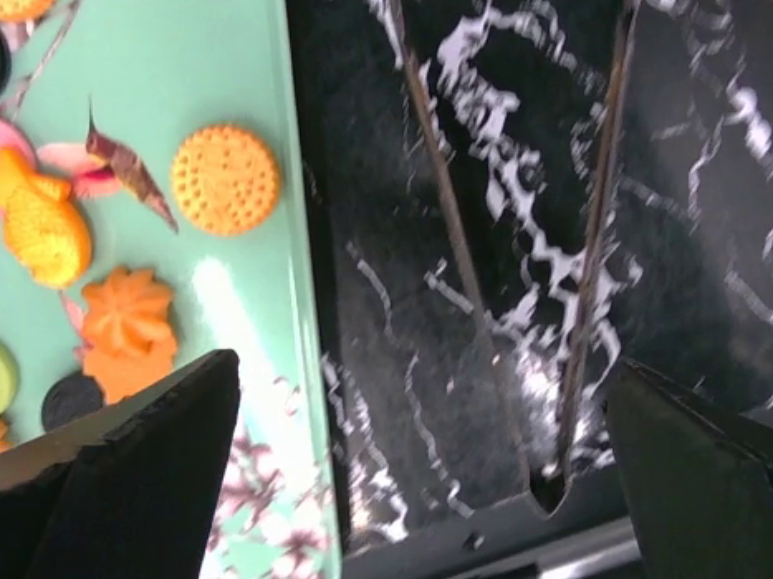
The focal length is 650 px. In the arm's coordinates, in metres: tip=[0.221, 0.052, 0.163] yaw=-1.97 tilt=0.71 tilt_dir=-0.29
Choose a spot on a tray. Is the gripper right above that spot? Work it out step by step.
Tray: at (172, 50)
Going straight down, the gripper lands at: (451, 276)
Offset right in the image ≈ -0.120 m
Offset up in the image ≈ 0.102 m
Image right, in the arm's axes = (cos(yaw), sin(yaw)) = (cos(-1.97), sin(-1.97)) = (-0.389, -0.921)
Image up, in the arm's axes = (-sin(yaw), cos(yaw)) = (0.921, -0.389)
Move = offset right × image right + offset up × image up = -0.120 × (-0.389, -0.921) + 0.102 × (0.921, -0.389) = (0.141, 0.071) m
New position = tip + move = (0.221, 0.052) + (0.141, 0.071) = (0.362, 0.123) m
Distance to move = √(0.141² + 0.071²) = 0.158 m
Lined up (within 0.02 m)? 0.158 ≥ 0.02, so no
